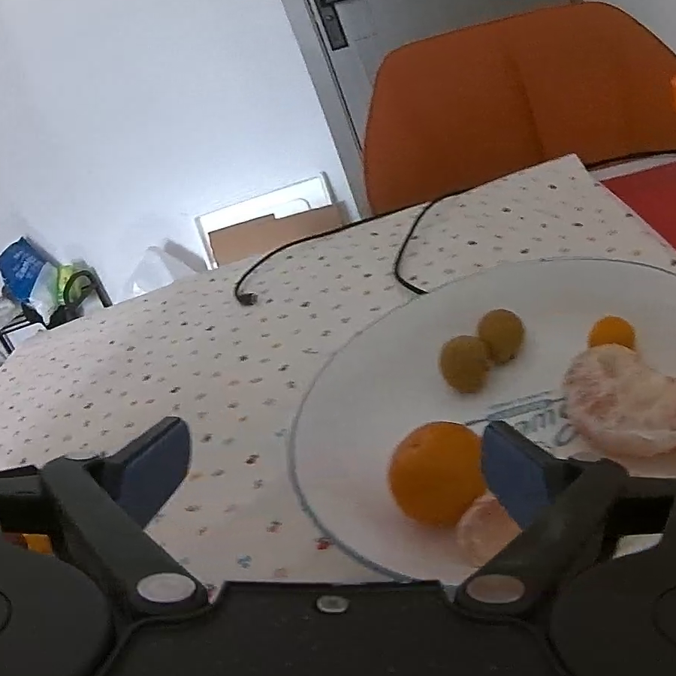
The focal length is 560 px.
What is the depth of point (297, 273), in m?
0.520
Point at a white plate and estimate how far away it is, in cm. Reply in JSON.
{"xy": [381, 387], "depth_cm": 28.4}
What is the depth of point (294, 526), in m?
0.246
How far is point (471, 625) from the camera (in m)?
0.051
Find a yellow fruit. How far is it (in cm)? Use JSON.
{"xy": [502, 330], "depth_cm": 28.4}
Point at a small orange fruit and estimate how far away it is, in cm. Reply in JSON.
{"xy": [435, 479], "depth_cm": 19.9}
